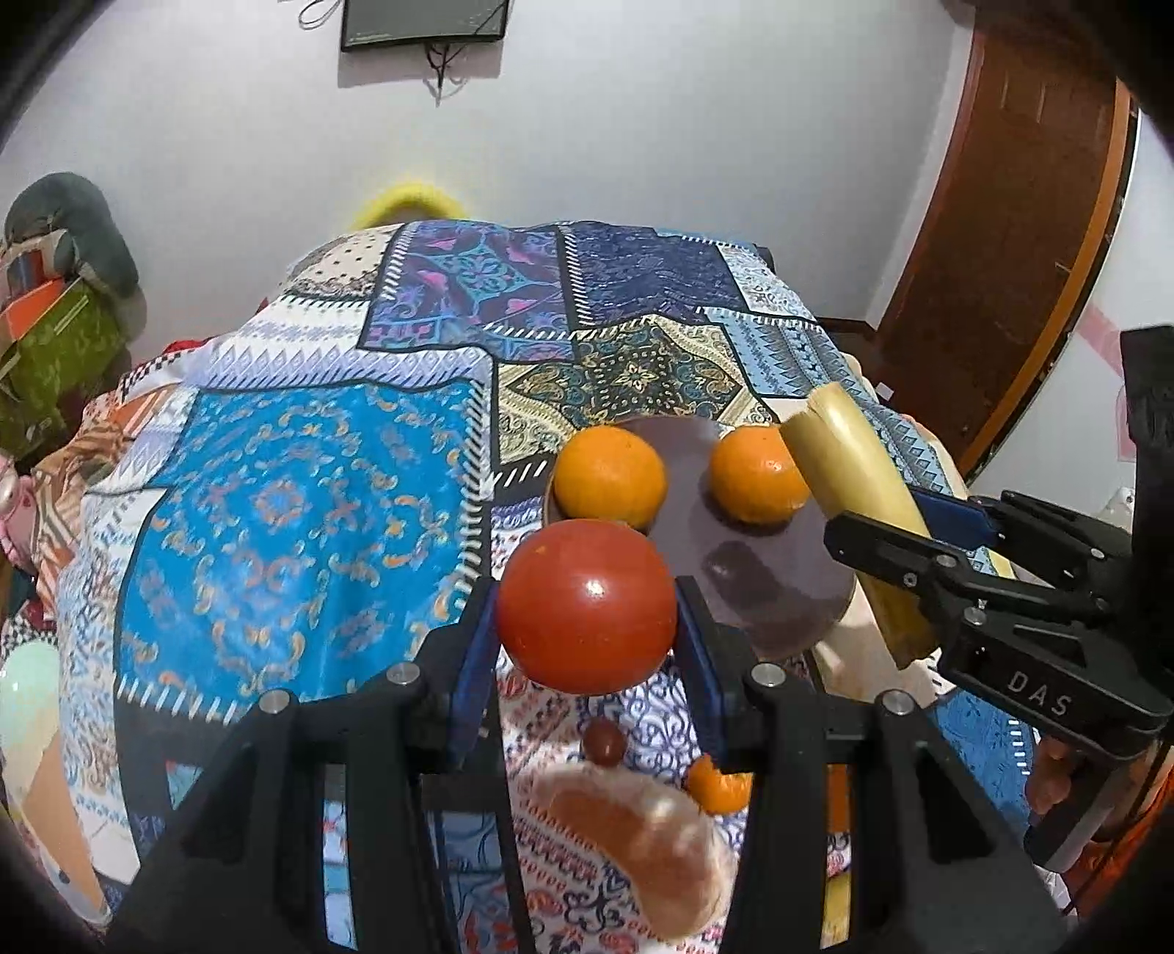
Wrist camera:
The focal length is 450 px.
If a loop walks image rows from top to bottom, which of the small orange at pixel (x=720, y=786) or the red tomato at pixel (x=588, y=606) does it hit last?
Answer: The small orange
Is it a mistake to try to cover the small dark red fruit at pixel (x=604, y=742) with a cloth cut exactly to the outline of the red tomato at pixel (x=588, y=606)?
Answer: No
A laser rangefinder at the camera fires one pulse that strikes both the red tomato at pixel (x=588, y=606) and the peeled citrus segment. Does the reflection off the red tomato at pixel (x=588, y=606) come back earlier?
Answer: Yes
